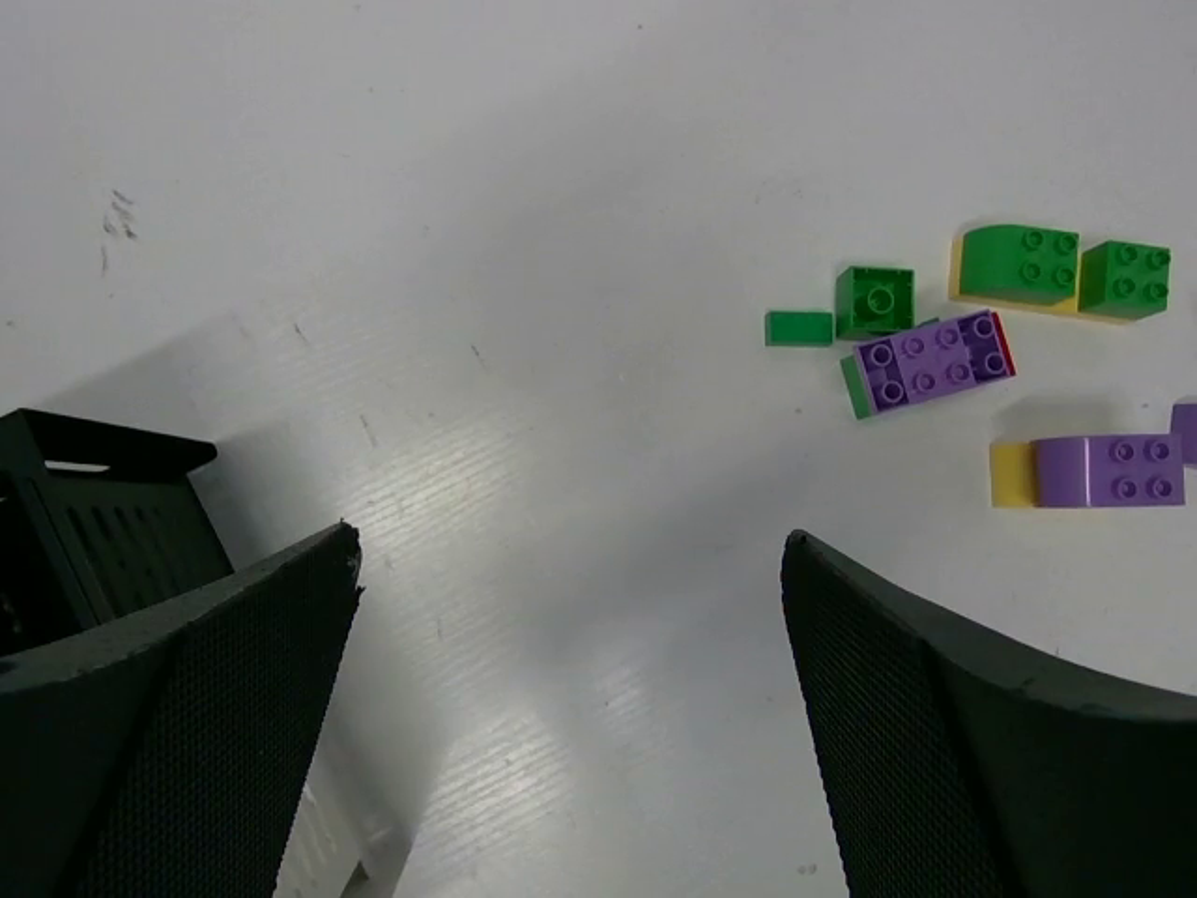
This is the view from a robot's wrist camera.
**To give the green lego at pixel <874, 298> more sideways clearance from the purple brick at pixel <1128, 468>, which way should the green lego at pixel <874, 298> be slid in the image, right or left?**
left

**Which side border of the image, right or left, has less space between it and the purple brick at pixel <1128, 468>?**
right

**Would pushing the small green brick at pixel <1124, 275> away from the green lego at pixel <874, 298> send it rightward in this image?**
yes

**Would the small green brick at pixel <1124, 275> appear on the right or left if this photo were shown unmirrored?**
right

